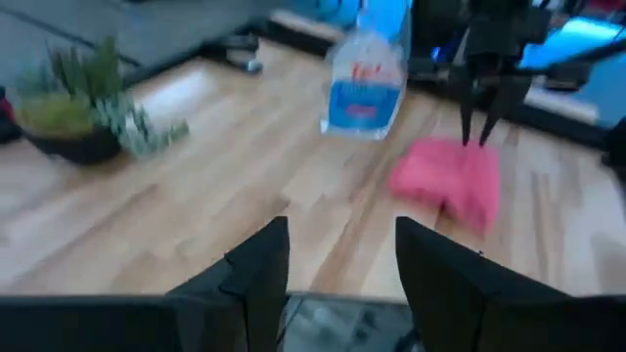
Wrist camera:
As seen in the photo, which lies farther from the camera: point (442, 280) or point (106, 215)? -> point (106, 215)
What depth would a depth sensor at the camera report for point (273, 21)? [inches] Just the number. -> 29.6
Point (148, 127) — depth? [inches] Just the number. -> 16.1
i need the depth for point (138, 135)
[inches] Just the number. -> 15.3
What's the spatial distance between point (138, 135) and point (435, 117)? [inches] Just the number. -> 18.4
